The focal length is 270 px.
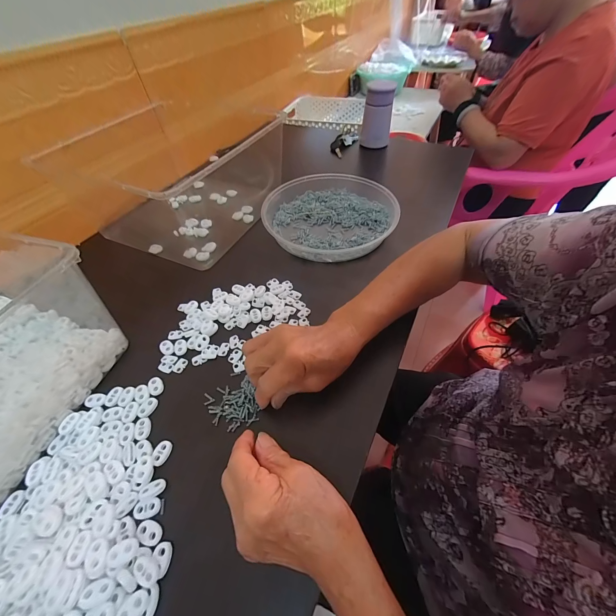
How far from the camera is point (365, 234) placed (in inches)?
18.65

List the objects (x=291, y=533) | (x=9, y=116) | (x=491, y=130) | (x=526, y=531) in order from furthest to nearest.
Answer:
(x=491, y=130) > (x=9, y=116) > (x=526, y=531) > (x=291, y=533)

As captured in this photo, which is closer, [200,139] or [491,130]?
[200,139]

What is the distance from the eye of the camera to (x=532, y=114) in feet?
2.44

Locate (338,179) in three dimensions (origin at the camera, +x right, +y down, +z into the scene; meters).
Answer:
(0.062, -0.262, 0.553)

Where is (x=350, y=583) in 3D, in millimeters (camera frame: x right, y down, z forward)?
(28, 180, 177)

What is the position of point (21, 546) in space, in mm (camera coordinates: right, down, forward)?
(-229, 191, 218)

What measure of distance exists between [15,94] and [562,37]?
116.8 cm

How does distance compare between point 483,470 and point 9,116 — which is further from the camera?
point 9,116

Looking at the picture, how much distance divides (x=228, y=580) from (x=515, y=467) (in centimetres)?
26.6

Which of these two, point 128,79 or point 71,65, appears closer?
point 71,65

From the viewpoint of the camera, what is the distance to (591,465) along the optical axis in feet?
0.58

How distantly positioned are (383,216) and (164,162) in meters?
0.52

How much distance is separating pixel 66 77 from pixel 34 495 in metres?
0.58

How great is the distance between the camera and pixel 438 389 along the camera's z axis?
0.49m

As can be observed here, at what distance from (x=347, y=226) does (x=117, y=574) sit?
50.4 centimetres

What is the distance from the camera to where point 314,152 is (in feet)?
3.05

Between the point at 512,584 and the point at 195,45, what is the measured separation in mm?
958

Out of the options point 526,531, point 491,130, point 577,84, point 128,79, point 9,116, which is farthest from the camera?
point 491,130

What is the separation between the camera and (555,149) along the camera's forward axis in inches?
33.09

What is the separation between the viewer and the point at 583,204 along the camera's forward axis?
1357 millimetres

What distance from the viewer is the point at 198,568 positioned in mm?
228

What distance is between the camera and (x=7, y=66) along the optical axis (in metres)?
0.37
